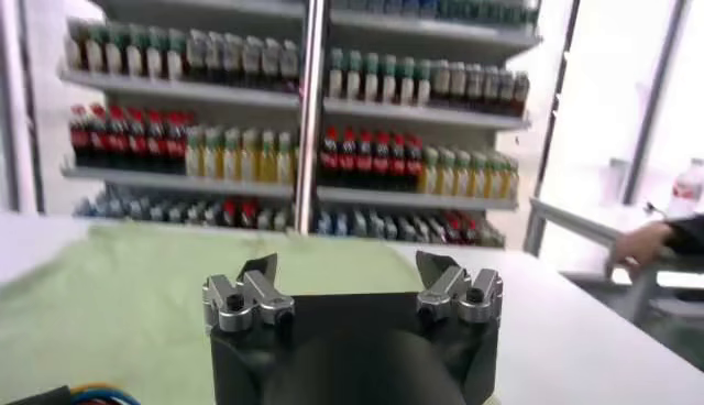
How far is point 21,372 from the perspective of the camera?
0.311m

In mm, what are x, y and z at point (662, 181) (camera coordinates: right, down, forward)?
(1846, -138, 2146)

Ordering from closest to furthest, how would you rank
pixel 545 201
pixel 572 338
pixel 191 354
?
pixel 191 354 < pixel 572 338 < pixel 545 201

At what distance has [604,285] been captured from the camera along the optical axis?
7.421 ft

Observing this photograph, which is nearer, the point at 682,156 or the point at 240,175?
the point at 240,175

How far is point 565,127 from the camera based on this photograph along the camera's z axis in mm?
2066

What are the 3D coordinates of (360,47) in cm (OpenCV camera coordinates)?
(2.0, -71.5, 164.7)

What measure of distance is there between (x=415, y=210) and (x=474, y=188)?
336 mm

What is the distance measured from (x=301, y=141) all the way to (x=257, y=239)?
29.21 inches

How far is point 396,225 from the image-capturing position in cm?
164.7

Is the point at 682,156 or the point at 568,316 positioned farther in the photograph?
the point at 682,156

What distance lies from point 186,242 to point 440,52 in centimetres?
142.2

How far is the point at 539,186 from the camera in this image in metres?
1.439

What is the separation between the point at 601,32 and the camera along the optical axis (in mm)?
1955

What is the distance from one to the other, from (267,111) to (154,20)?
609 mm

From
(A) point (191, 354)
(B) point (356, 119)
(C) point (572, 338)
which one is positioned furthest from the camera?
(B) point (356, 119)

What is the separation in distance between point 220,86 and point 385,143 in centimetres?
69.6

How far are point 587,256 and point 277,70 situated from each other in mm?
2117

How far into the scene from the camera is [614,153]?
2.118m

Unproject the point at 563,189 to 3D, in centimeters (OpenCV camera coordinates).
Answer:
(125.4, -8.5, 215.9)

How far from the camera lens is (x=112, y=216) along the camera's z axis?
141.7 centimetres

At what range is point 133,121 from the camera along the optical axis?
4.505ft

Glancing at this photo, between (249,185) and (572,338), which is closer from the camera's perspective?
(572,338)
